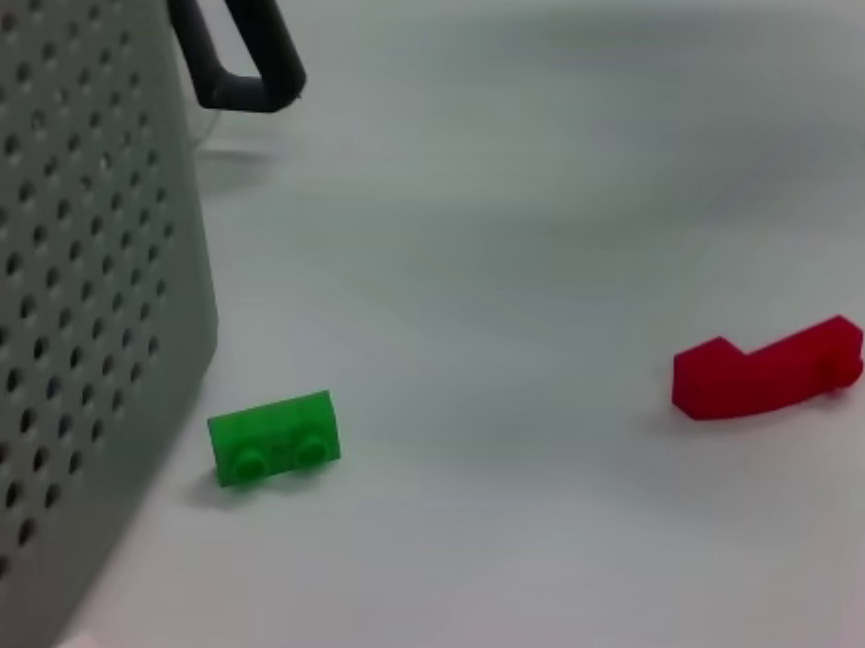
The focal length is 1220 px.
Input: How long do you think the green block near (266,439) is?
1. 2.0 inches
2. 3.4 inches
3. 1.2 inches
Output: 3
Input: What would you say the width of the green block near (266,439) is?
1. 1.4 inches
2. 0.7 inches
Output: 2
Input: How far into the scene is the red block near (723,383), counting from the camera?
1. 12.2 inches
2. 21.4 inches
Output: 1
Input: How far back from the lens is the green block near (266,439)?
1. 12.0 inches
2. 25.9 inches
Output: 1
